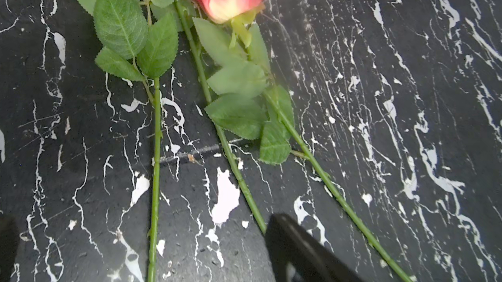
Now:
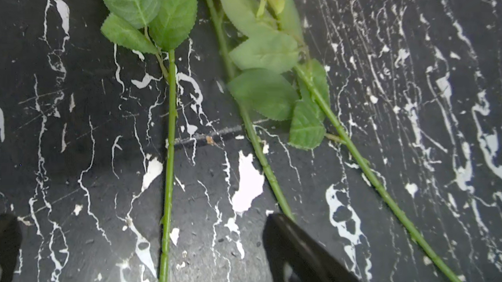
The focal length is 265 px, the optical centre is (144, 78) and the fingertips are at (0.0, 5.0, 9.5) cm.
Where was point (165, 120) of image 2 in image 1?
[151, 140]
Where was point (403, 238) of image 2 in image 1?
[362, 244]
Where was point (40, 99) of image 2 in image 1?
[38, 123]
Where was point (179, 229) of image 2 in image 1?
[164, 240]
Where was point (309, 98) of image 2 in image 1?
[276, 119]
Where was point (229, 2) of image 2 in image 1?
[205, 36]
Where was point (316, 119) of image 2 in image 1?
[283, 138]
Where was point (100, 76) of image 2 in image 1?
[93, 102]
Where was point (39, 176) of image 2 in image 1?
[36, 194]
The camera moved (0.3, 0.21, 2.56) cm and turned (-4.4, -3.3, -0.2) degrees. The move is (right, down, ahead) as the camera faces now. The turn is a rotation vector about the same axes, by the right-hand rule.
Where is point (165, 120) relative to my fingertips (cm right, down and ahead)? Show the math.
Same point in image 1: (151, 140)
Lens distortion: small
Corrected for the turn = (151, 140) rotated by (4.4, 3.3, 0.2) degrees = (166, 119)
Disparity in x = 166 - 165 = 1 px, too small to triangulate
Depth ≈ 19.9 cm
Right of the camera ≈ 1.6 cm
Down from the camera ≈ 2.9 cm
From the fingertips = (right, down, depth) - fingertips = (1.6, 2.9, 19.9) - (0.0, 5.0, 9.5) = (1.6, -2.1, 10.4) cm
Would closing now pinch that exact spot? no
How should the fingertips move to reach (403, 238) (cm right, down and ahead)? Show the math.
Same point in image 1: (362, 244)
Lens distortion: small
Corrected for the turn = (362, 244) rotated by (4.4, 3.3, 0.2) degrees = (378, 225)
Disparity in x = 378 - 403 = -25 px
Pixels from centre = 378 - 144 = 234 px
Depth = (focal length × move right - pixels from centre × move ahead) / disparity = (265 × 0.3 - 234 × 2.56) / (-25) = (79.5 - 599.04) / (-25) = -519.54 / (-25) = 20.8 cm
Right of the camera ≈ 20.4 cm
Down from the camera ≈ 11.8 cm
From the fingertips = (right, down, depth) - fingertips = (20.4, 11.8, 20.8) - (0.0, 5.0, 9.5) = (20.4, 6.8, 11.3) cm
Would closing now pinch that exact spot? no
